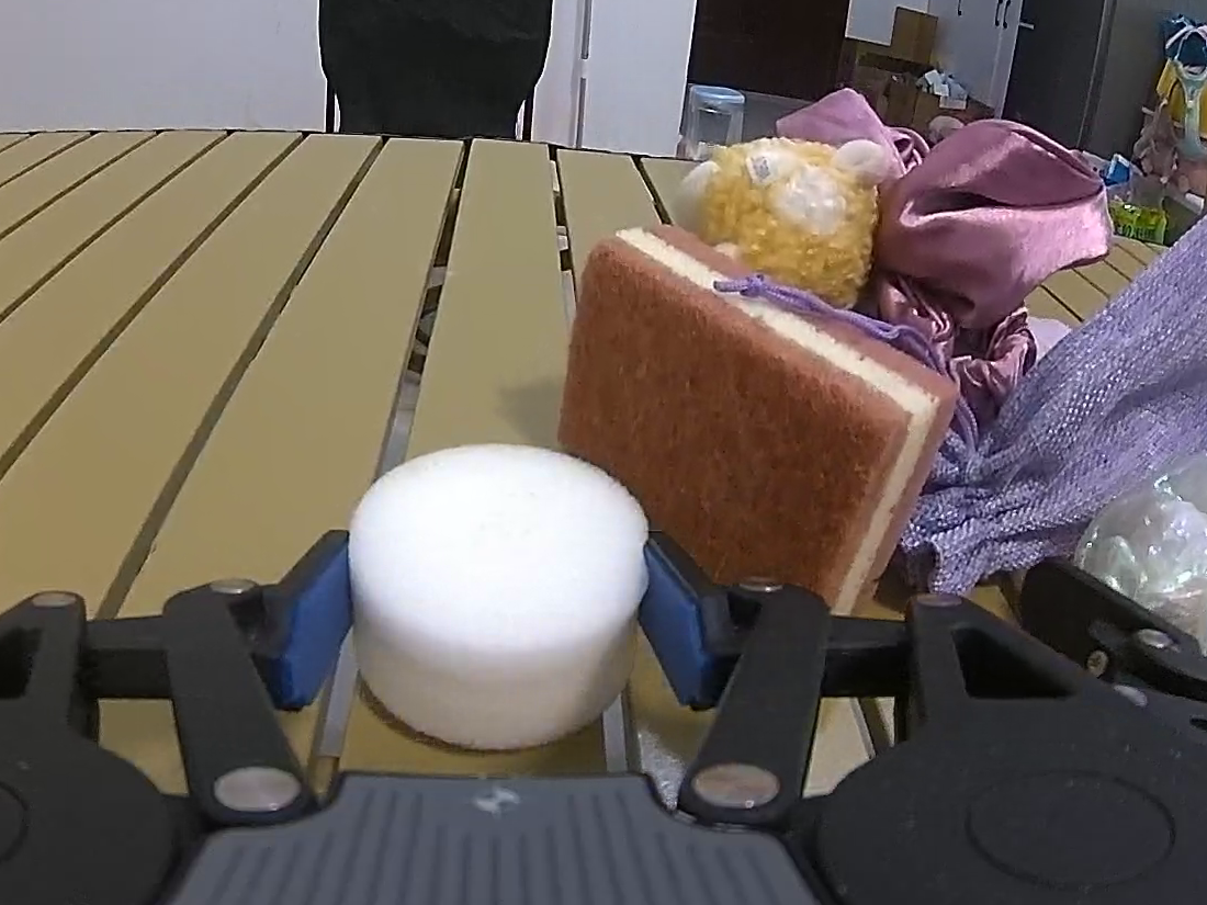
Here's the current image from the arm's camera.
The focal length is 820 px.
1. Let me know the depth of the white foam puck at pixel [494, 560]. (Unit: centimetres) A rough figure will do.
Approximately 13 centimetres.
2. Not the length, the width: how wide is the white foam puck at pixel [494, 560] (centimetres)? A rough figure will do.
I'd put it at 5 centimetres.
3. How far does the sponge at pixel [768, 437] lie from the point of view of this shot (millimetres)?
Approximately 175 millimetres.
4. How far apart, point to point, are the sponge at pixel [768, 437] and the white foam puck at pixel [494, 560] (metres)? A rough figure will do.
Approximately 0.08 metres.
